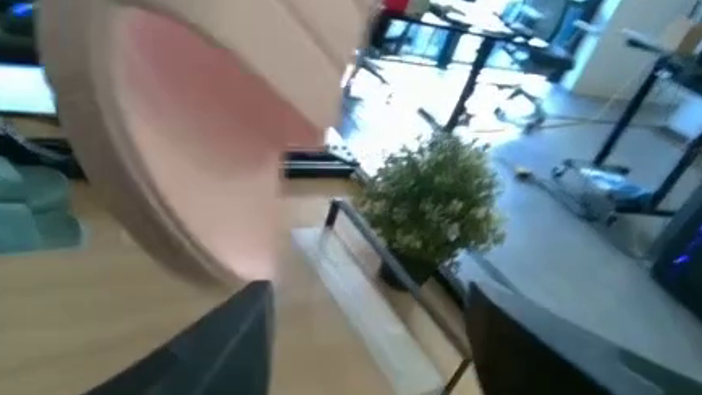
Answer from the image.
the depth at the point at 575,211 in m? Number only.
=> 3.32
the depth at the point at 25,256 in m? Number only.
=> 0.37
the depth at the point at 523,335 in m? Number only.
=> 0.08
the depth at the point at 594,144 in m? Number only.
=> 4.33
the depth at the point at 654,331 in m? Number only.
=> 2.48
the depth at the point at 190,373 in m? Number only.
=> 0.06
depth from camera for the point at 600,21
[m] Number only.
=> 4.65
